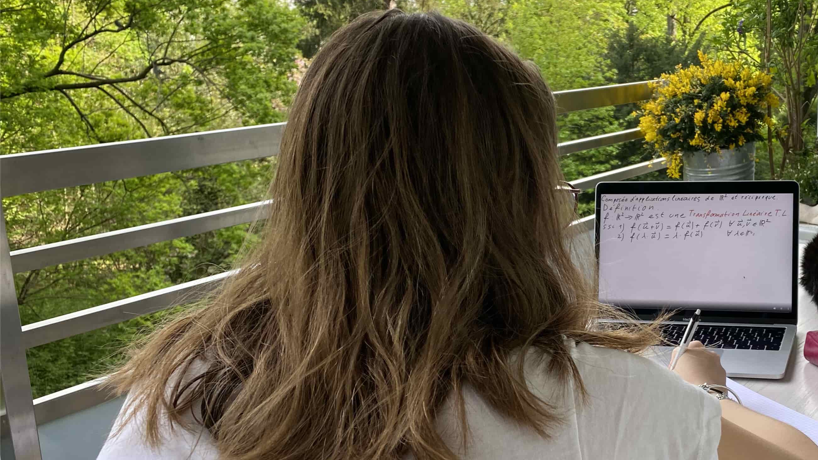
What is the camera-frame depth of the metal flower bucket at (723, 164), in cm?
202.1
